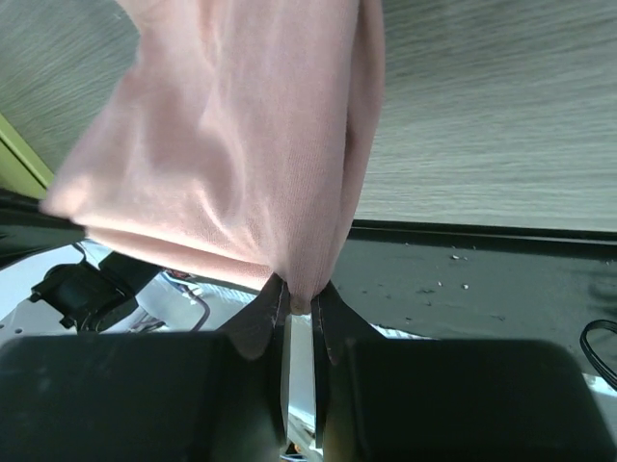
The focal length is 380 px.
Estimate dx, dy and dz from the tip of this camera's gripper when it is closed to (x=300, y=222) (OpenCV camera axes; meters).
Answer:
(0.000, -0.021, -0.026)

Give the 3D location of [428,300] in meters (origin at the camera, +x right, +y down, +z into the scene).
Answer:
(0.089, 0.053, 0.284)

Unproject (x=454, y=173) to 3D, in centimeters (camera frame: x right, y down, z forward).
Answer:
(7.8, -3.1, 20.4)

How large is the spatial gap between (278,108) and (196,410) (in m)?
0.120

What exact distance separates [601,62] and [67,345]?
184 millimetres

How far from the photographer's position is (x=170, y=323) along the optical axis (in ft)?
2.456

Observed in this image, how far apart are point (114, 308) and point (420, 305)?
1.141 feet

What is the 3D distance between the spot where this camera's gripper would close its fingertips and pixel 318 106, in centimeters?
6.4

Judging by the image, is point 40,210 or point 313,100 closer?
point 313,100

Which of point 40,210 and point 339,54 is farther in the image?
point 40,210

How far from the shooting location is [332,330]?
8.5cm

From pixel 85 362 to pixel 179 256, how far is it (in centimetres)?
14.8

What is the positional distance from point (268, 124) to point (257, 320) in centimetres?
8.0

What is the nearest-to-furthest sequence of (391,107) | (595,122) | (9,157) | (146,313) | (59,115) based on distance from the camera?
(595,122) < (391,107) < (59,115) < (9,157) < (146,313)

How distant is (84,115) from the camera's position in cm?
37.6

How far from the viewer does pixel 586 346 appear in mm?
226

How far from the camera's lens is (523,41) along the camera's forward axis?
5.80 inches

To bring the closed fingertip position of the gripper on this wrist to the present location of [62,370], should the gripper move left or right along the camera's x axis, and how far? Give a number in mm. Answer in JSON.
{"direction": "left", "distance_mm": 19}

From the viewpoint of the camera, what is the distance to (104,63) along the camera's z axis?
29.9 centimetres

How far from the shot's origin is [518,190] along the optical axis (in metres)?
0.191

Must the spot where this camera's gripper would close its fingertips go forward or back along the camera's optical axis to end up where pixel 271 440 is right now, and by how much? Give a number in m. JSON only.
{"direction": "back", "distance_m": 0.074}

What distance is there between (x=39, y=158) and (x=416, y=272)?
21.17 inches

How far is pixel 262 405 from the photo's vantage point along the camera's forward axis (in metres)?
0.058

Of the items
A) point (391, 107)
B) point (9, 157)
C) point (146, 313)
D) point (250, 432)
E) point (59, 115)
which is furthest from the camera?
point (146, 313)

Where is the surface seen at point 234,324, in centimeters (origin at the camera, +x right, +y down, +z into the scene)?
(-1.8, 2.2, 8.9)

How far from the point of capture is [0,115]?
0.487 meters

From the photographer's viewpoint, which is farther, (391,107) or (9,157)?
(9,157)
